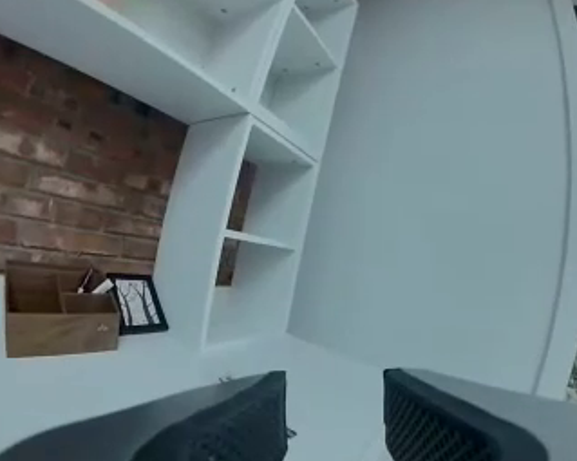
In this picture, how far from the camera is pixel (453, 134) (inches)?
33.5 inches.

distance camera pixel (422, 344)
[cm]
80.9 centimeters.

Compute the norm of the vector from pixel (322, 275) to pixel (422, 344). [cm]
46.2 centimeters.

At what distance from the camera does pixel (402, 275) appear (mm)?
891 millimeters.

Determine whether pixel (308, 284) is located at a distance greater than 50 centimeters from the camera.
Yes.

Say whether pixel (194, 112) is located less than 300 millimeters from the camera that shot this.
No.

